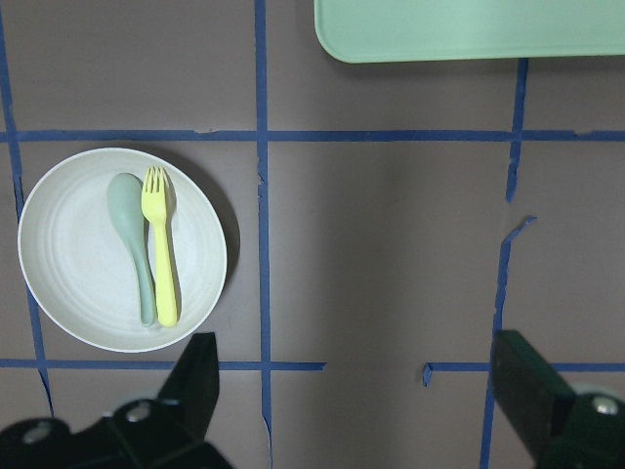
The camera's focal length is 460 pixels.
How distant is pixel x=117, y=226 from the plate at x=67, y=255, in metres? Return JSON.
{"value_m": 0.069}

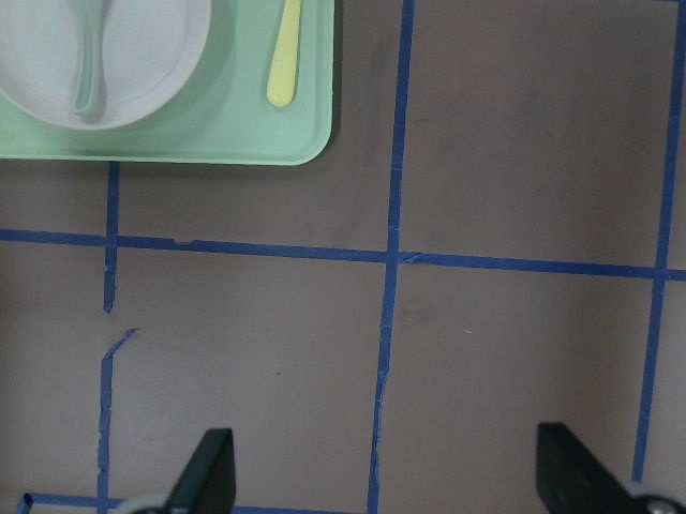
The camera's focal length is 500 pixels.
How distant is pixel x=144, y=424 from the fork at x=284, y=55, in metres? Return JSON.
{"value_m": 0.344}

